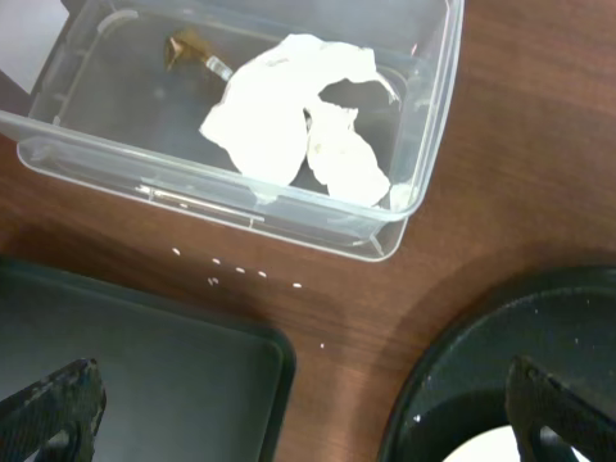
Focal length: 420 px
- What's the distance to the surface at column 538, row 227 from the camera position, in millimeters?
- 347 millimeters
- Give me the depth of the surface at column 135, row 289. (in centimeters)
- 33 centimeters
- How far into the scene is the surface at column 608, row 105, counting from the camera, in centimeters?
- 38 centimeters
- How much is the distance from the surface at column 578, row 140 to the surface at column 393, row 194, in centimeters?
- 19 centimeters
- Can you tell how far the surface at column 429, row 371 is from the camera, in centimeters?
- 30 centimeters
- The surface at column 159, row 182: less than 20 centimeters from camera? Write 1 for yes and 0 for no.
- 0
